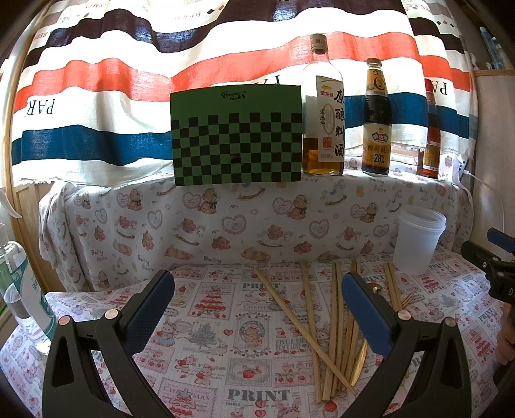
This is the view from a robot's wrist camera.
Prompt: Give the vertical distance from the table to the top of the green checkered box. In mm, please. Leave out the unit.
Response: 267

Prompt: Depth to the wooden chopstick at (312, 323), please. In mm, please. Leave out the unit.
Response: 199

